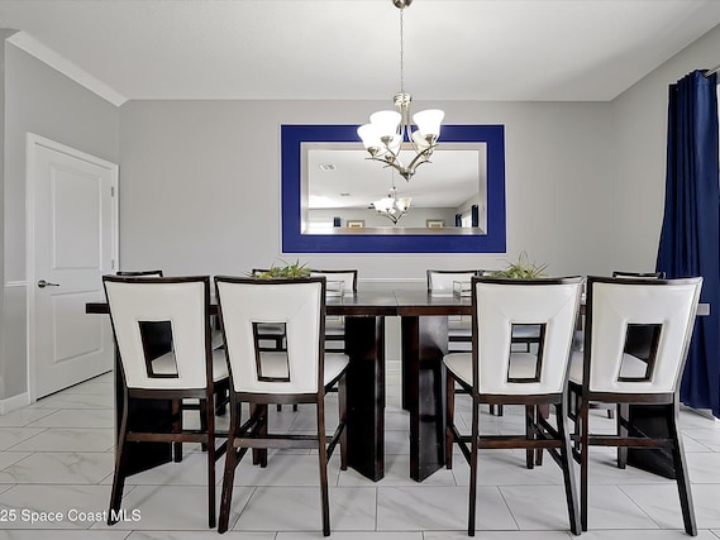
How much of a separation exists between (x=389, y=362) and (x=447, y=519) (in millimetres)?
2476

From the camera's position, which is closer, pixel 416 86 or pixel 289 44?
pixel 289 44

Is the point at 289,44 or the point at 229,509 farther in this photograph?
the point at 289,44

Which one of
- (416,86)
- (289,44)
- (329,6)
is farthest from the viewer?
(416,86)

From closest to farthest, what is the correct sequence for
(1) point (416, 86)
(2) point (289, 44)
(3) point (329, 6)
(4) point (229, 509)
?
(4) point (229, 509)
(3) point (329, 6)
(2) point (289, 44)
(1) point (416, 86)

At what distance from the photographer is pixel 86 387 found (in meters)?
3.61

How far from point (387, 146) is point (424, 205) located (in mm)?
1587

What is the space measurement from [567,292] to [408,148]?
276cm

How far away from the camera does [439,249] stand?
13.5 ft

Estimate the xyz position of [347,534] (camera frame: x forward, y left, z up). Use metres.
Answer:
(1.64, 0.05, -0.98)

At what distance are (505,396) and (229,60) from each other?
3.09 m

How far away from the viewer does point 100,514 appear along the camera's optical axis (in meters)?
1.81

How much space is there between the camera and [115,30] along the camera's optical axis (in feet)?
9.72

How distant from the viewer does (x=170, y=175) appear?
13.8ft

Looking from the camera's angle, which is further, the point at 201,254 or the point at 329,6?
the point at 201,254

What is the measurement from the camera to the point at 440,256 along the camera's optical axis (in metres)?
4.12

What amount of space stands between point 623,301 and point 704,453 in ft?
4.56

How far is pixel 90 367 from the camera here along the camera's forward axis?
3.81 metres

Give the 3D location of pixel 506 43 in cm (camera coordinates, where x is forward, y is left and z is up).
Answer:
(303, -103, 158)

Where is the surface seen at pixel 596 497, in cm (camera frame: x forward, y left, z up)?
(185, -102, -98)

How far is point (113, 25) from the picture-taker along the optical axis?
2900mm

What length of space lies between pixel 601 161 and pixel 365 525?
3.84 meters

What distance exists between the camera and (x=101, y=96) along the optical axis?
3987mm
